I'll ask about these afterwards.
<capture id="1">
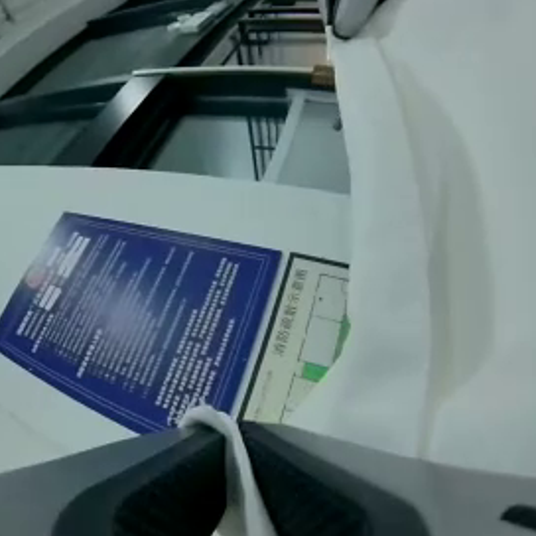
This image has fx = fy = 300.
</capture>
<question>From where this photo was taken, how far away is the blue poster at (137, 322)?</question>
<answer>16.6 in</answer>
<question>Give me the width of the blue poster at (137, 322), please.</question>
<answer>11.7 in</answer>
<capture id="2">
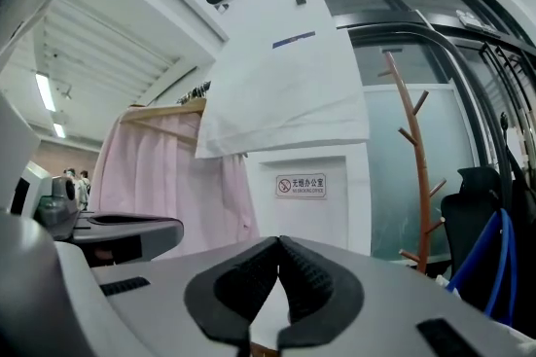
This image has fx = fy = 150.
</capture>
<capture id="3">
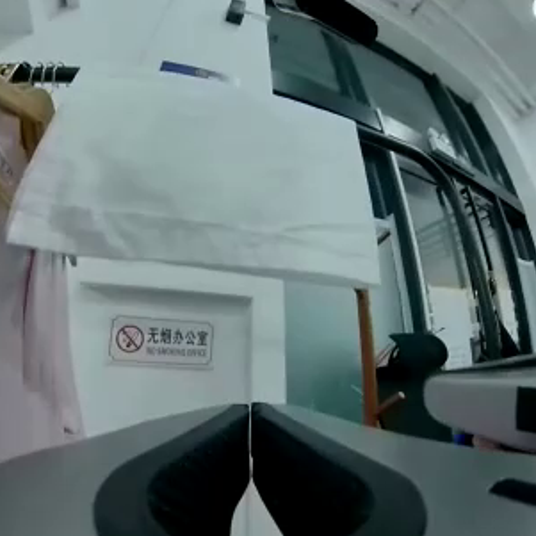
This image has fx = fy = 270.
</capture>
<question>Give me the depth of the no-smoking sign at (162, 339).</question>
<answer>24.7 in</answer>
